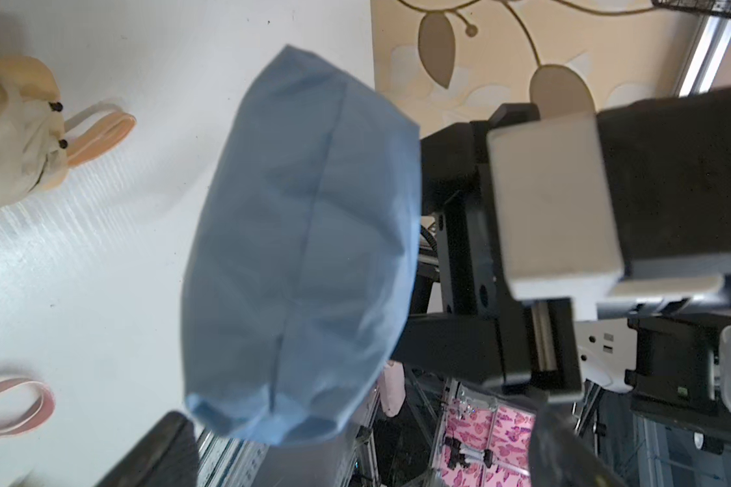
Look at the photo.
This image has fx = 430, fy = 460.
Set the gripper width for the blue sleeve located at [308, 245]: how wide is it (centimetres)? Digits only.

4.6

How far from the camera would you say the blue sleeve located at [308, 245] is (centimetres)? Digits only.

8.5

